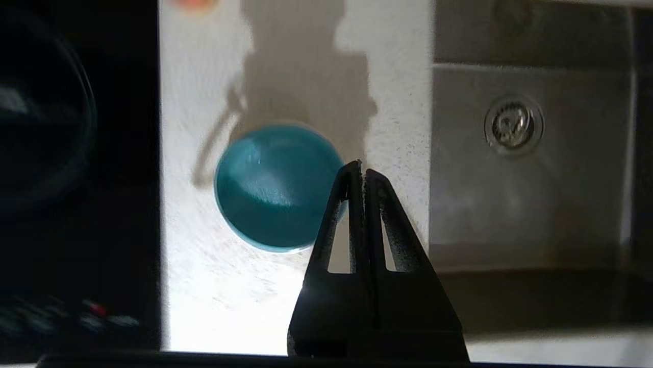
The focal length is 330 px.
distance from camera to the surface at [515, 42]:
23 inches
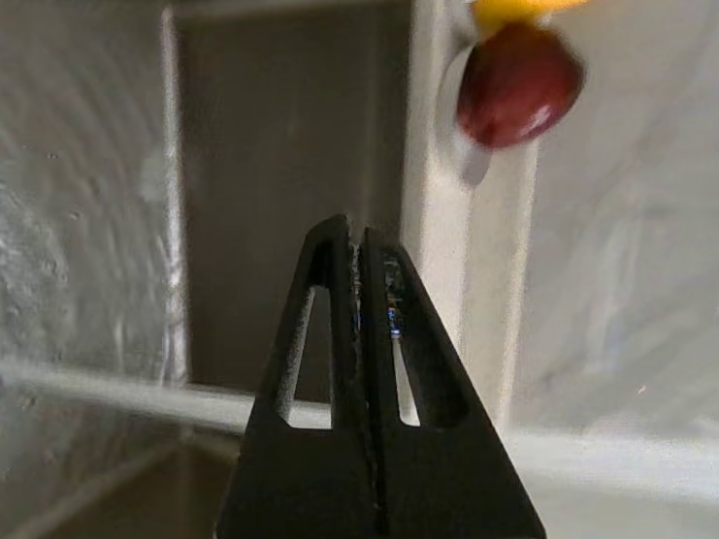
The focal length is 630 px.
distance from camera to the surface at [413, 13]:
17 inches
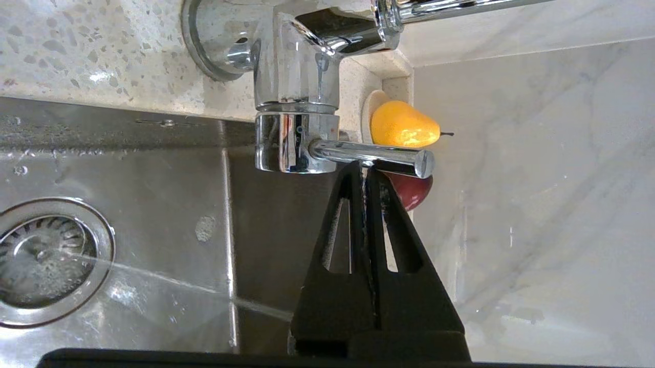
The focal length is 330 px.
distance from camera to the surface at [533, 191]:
18 inches
